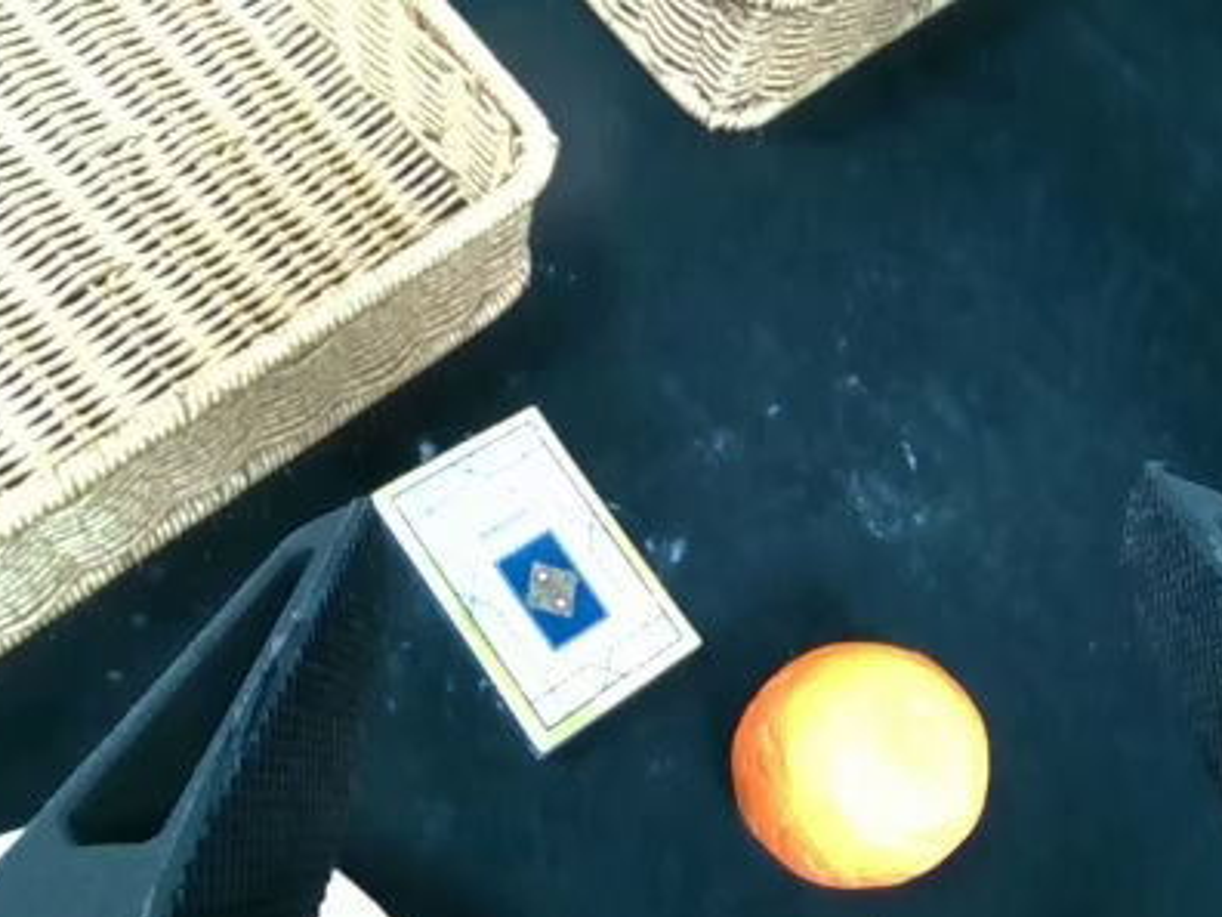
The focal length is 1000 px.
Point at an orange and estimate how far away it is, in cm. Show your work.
Position in the image: (862, 739)
Endpoints: (732, 765), (985, 765)
Size in the image = 985 - 732 = 253 px
Real size ≈ 7.0 cm
Distance from the camera = focal length · real size / size in the image = 1000 · 7.0 / 253 = 27.7 cm
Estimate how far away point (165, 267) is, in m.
0.321
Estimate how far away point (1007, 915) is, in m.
0.324
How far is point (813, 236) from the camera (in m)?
0.390
